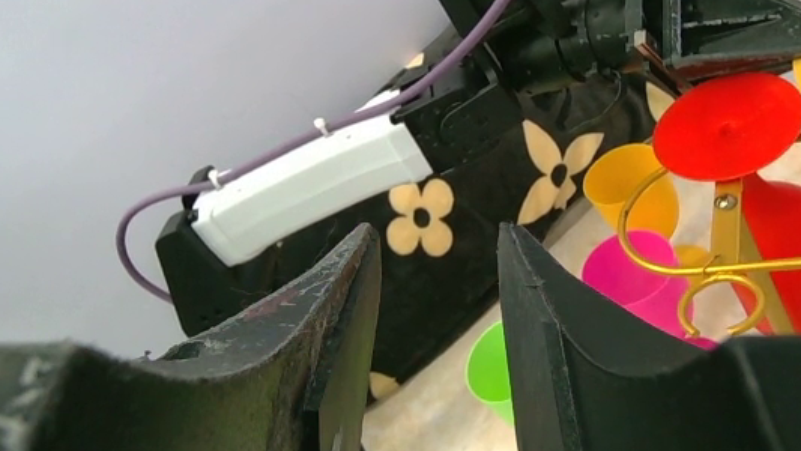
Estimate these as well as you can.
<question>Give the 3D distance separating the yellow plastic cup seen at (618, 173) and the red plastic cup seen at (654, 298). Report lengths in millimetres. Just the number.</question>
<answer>182</answer>
